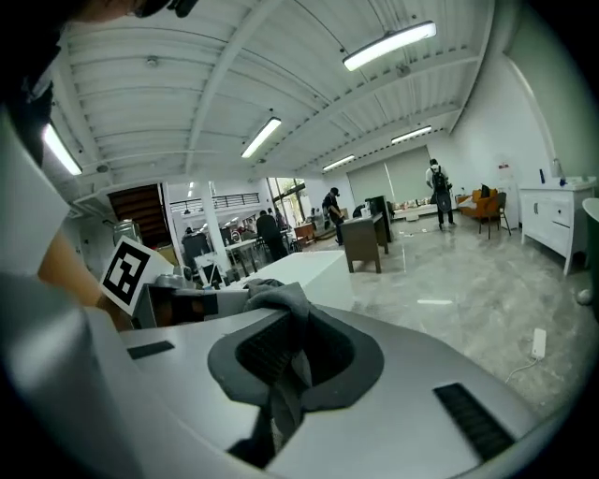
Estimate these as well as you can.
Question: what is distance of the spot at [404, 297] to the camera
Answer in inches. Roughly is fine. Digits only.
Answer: 44

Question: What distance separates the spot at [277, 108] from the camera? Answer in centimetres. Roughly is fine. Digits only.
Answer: 191

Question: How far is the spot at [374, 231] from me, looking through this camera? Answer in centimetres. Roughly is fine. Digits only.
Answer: 166

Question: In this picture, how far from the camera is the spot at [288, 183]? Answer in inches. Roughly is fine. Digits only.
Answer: 195

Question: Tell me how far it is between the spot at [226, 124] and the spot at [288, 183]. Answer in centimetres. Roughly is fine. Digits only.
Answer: 314

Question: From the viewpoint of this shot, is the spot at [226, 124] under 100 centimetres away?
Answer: No

